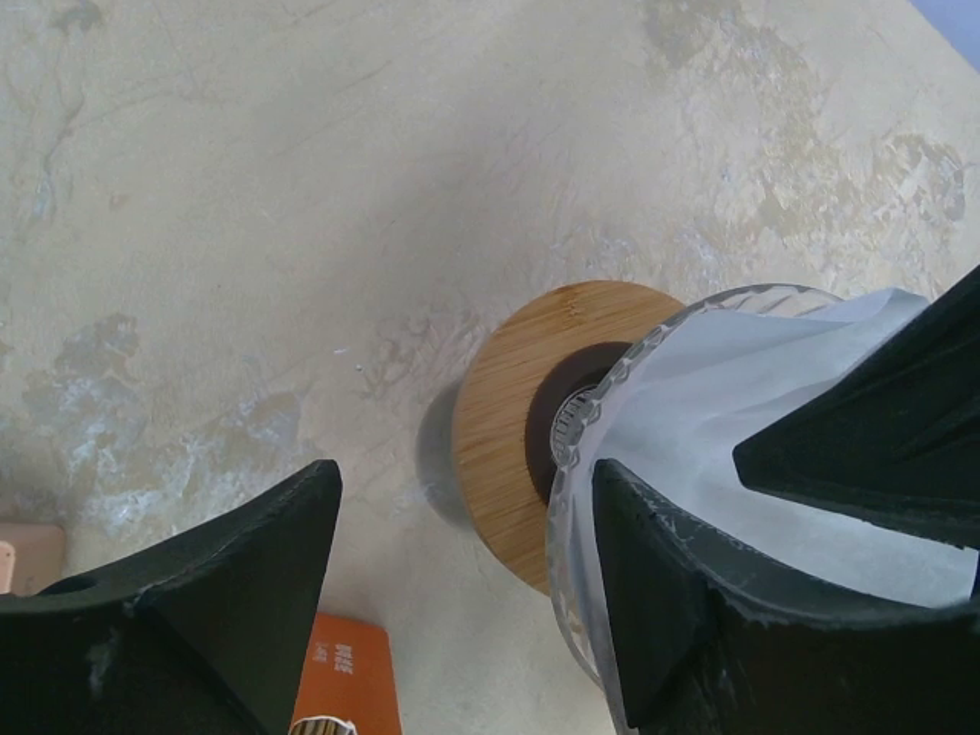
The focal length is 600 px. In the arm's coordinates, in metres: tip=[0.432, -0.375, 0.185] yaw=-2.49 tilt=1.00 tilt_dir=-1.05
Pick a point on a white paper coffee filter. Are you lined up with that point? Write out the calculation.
White paper coffee filter: at (720, 414)
Spot straight below the gripper: (451, 472)
Error right in the picture ≈ 0.073 m
Error up in the picture ≈ 0.016 m
Picture right, in the arm's axes = (cos(yaw), sin(yaw)) = (cos(-2.49), sin(-2.49)) = (-0.795, -0.606)
Picture up, in the arm's axes = (-sin(yaw), cos(yaw)) = (0.606, -0.795)
Move = error right × picture right + error up × picture up = 0.073 × (-0.795, -0.606) + 0.016 × (0.606, -0.795) = (-0.048, -0.057) m
Goal = tip + move = (0.432, -0.375) + (-0.048, -0.057) = (0.384, -0.432) m
Length of the move = √((-0.048)² + (-0.057)²) = 0.075 m
Lined up (within 0.02 m)? 0.075 ≥ 0.02, so no
